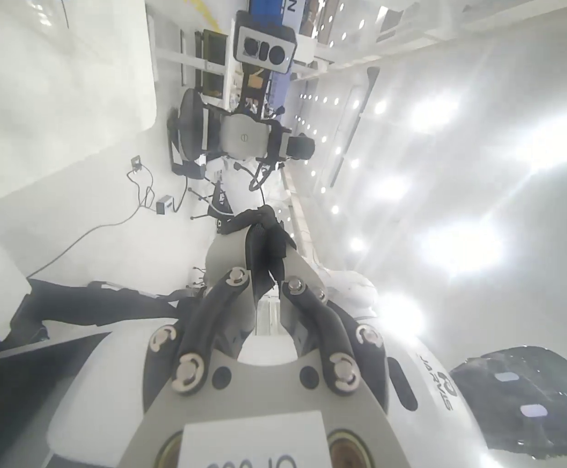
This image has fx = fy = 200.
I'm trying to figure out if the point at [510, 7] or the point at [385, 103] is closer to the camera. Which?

the point at [510, 7]

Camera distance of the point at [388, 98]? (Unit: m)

5.17 m

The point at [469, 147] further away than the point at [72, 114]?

yes

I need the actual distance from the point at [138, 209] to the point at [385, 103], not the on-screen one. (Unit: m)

6.00 m

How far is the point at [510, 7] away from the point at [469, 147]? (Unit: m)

2.12 m

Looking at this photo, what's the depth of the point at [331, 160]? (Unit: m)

6.60 m

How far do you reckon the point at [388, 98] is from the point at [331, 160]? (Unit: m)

2.04 m

